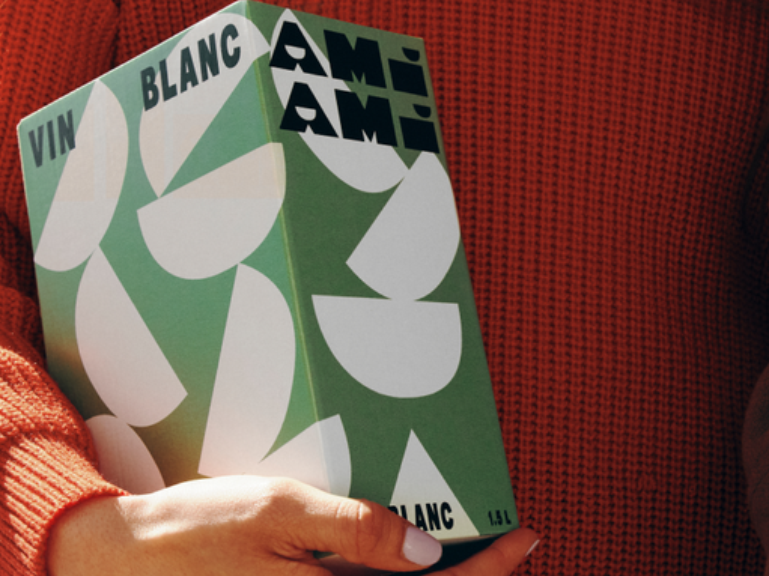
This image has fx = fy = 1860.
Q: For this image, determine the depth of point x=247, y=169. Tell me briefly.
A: Depth: 65.9 centimetres.
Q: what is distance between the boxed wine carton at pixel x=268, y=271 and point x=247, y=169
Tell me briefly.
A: Roughly 3.8 centimetres.
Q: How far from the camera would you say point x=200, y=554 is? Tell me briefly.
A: Looks like 65.2 centimetres.
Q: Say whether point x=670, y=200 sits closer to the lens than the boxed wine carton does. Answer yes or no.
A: no
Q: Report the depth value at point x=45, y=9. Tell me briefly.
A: Depth: 77.6 centimetres.
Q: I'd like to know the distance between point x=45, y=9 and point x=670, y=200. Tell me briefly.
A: Straight line: 27.7 centimetres.
